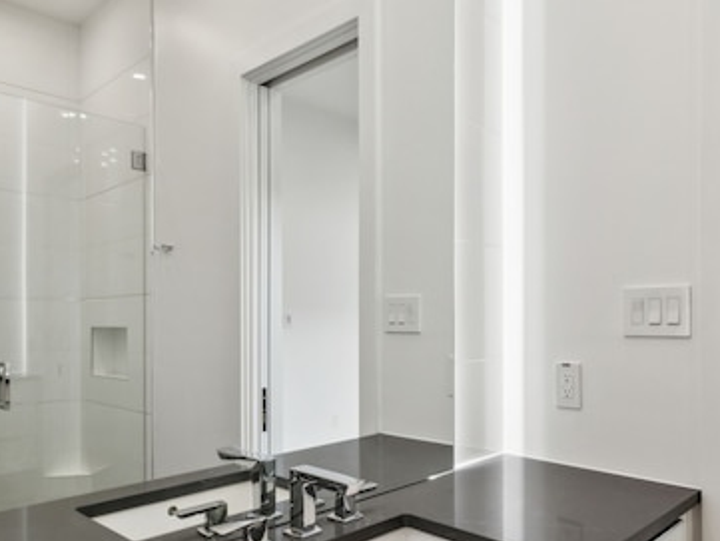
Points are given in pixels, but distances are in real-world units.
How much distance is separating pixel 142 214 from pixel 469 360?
2.91 ft

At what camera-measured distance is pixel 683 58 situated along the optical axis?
1.22 m

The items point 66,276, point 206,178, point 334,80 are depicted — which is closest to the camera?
point 66,276

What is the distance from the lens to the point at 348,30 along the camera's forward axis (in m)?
1.38

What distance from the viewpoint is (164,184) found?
0.97m

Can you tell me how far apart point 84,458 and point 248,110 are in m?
0.63

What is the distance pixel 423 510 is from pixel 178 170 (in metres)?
0.75

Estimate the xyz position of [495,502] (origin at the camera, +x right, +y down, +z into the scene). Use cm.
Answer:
(28, 48, 115)

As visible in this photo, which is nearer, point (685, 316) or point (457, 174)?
point (685, 316)

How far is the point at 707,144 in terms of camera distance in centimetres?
116

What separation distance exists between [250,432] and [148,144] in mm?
511

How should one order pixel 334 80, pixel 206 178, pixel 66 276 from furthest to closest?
pixel 334 80 → pixel 206 178 → pixel 66 276

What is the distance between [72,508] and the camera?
90 centimetres

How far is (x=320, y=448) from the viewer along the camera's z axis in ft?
4.02

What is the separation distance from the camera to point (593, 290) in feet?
4.45

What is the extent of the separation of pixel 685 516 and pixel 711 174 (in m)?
0.72

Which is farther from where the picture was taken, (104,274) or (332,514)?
(332,514)

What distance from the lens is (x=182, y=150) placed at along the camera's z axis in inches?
39.4

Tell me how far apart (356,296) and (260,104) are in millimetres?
446

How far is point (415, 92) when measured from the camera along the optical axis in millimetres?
1501

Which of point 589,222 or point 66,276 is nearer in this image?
point 66,276

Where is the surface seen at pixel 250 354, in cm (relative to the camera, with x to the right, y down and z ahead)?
(-19, 15, 111)

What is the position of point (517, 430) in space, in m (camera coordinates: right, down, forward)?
(0.43, 0.43, 1.51)
